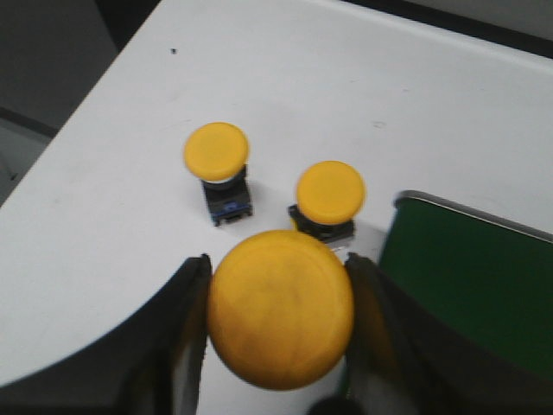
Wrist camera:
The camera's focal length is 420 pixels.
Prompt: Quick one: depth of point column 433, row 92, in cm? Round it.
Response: About 35cm.

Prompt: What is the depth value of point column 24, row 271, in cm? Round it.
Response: About 29cm.

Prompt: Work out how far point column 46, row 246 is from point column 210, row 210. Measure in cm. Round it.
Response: About 12cm.

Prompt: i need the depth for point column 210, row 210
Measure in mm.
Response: About 277mm.

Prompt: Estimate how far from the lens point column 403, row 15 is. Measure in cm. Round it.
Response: About 39cm.

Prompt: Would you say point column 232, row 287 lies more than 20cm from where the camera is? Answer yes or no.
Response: No.

